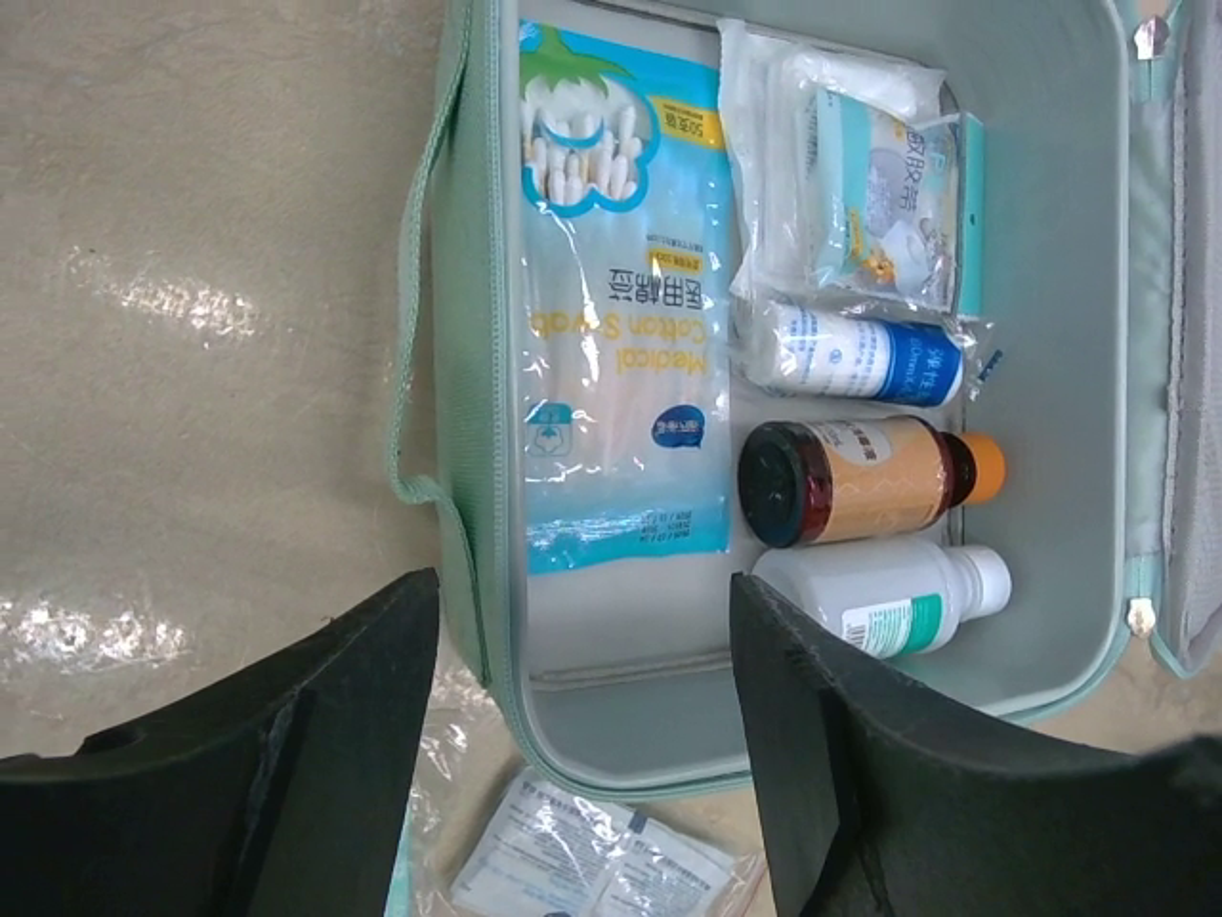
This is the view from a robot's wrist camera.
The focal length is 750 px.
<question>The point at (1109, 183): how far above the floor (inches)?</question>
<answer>3.1</answer>
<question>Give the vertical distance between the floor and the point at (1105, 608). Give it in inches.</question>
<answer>3.1</answer>
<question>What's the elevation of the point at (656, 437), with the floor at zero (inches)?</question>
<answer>0.7</answer>
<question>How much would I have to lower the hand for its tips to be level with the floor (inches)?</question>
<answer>4.4</answer>
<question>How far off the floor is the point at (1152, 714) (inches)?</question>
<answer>0.0</answer>
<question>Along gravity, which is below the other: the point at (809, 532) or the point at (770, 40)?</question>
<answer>point at (770, 40)</answer>
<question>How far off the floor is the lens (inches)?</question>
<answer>9.9</answer>
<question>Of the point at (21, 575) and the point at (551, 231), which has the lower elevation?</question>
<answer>point at (21, 575)</answer>
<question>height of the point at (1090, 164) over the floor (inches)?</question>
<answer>2.8</answer>
